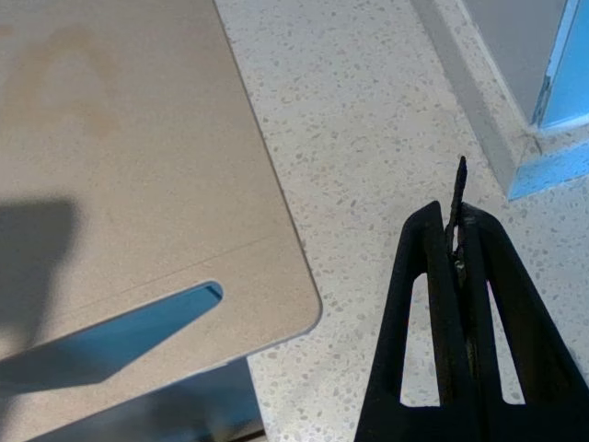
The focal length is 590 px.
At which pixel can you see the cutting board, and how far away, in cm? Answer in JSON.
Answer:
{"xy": [64, 168], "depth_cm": 39.9}

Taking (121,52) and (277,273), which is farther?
(121,52)

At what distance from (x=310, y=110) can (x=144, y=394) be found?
19.7cm

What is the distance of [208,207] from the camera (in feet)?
1.215

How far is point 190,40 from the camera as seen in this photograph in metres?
0.431

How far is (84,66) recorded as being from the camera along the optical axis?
43.3 centimetres

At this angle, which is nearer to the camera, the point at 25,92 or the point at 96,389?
the point at 96,389

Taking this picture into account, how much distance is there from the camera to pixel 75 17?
45.4 cm

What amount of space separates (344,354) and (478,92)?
16.6 centimetres

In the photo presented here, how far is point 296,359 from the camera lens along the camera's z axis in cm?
32.4

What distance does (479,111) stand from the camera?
338 mm

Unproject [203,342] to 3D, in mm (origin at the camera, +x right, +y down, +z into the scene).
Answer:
(-48, 67, 335)

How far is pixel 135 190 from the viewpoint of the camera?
38.4cm

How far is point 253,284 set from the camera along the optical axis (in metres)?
0.344

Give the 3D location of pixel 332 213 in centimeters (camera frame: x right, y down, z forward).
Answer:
(2.4, -0.4, 35.7)

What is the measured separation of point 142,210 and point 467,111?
207 mm

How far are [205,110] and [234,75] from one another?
33 millimetres
